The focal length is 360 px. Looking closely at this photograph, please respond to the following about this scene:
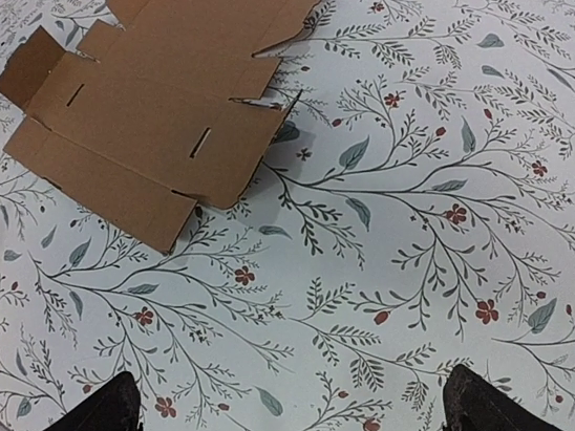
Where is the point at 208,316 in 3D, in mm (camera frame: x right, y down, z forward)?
(-58, 74, 253)

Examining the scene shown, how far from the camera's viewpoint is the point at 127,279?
0.881 feet

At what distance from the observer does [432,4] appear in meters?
0.297

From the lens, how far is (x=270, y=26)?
0.308 meters

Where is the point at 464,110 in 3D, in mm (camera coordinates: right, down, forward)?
(148, -87, 265)

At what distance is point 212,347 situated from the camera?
0.246 meters

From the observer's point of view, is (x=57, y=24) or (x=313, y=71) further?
(x=57, y=24)

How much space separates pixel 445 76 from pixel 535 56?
0.113 metres

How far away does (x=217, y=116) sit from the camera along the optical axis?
29.0 cm

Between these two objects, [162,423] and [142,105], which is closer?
[162,423]

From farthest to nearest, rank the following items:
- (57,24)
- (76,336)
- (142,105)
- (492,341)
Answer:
(57,24), (142,105), (76,336), (492,341)

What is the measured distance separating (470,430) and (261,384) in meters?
0.181

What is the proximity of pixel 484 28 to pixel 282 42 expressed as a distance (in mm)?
201

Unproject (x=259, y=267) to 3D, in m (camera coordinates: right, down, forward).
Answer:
(-0.020, 0.038, 0.257)

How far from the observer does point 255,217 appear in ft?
0.874

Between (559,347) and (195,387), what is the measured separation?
11.06 inches

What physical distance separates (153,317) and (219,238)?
0.082 m

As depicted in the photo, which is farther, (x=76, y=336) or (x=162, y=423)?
(x=76, y=336)

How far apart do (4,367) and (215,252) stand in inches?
10.55

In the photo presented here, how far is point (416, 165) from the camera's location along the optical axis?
26.0 centimetres

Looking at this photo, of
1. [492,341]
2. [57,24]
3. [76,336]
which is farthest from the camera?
[57,24]

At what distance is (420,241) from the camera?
9.65 inches

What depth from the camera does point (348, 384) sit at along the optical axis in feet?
0.746
